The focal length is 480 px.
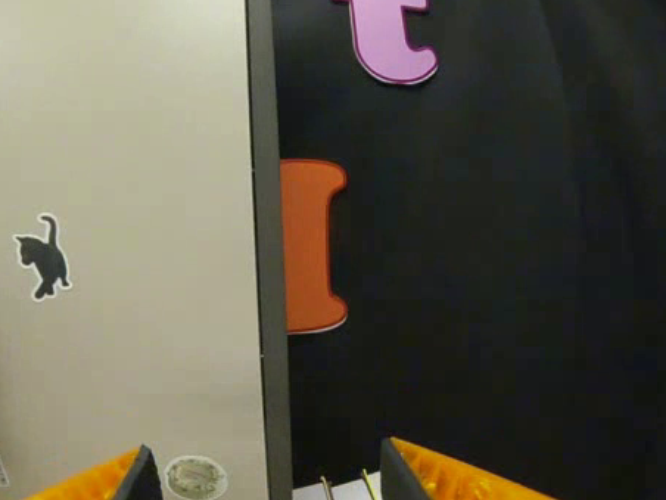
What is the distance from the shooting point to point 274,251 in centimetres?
26.2

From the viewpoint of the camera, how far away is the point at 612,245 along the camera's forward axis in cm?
74.4

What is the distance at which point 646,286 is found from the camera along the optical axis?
2.214ft

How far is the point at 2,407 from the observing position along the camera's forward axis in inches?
9.37

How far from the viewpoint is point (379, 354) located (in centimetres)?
77.3

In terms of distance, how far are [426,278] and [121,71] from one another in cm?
62.8

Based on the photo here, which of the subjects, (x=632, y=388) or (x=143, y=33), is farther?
(x=632, y=388)

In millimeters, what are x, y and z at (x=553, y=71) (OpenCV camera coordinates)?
(451, -385, 798)

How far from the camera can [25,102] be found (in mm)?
228

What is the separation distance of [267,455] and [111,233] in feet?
0.60

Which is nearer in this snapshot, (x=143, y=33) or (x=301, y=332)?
(x=143, y=33)

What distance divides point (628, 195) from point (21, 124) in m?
0.86

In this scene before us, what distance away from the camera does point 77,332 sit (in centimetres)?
24.5

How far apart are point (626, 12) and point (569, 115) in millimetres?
271

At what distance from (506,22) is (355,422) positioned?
894 mm

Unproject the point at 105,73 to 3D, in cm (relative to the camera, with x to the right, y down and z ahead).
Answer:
(-13.3, -12.0, 23.7)

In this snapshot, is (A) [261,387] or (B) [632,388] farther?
(B) [632,388]

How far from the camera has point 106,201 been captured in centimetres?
24.3

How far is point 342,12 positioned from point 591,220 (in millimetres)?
618

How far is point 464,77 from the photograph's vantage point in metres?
0.77

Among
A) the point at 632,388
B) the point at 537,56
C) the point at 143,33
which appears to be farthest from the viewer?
the point at 537,56

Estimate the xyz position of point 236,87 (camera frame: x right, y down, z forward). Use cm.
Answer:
(-5.4, -10.6, 25.2)

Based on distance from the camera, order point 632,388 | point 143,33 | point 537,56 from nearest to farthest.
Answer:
point 143,33 < point 632,388 < point 537,56
